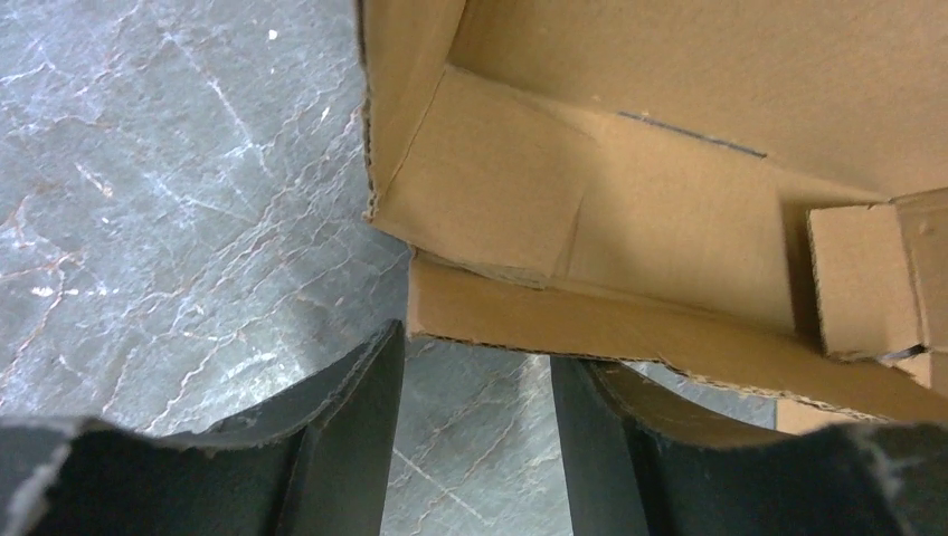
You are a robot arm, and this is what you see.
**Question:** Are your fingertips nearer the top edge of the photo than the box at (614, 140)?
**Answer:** no

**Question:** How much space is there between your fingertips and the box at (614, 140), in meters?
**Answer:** 0.073

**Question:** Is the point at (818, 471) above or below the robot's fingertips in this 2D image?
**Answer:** below

